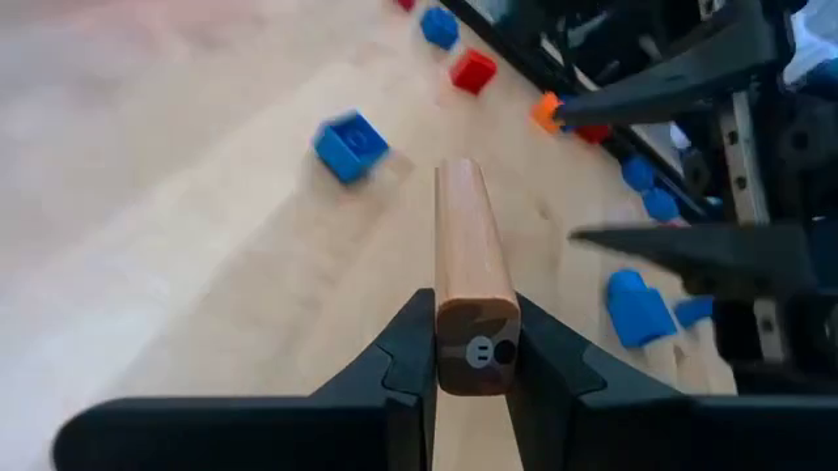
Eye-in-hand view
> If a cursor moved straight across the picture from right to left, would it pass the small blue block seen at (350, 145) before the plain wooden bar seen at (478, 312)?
No
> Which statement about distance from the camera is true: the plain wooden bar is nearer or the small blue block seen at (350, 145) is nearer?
The plain wooden bar is nearer
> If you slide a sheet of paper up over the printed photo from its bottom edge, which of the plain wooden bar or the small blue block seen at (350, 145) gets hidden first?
The plain wooden bar
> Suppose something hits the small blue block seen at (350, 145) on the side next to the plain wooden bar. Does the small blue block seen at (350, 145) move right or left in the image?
Left
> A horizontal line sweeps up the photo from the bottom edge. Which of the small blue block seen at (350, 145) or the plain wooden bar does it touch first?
The plain wooden bar
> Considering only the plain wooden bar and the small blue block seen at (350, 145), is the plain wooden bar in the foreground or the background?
The foreground
